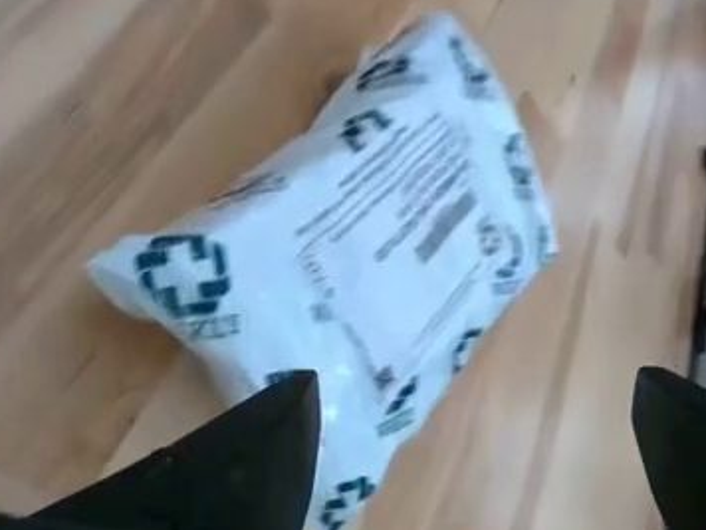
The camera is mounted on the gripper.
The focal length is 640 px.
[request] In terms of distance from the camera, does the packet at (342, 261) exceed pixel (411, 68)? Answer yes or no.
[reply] No
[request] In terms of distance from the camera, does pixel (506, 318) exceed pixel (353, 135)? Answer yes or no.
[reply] Yes
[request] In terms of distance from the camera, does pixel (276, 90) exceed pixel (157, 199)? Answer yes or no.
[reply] Yes
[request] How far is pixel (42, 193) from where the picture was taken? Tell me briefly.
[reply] The range from the camera to pixel (42, 193) is 198 millimetres.
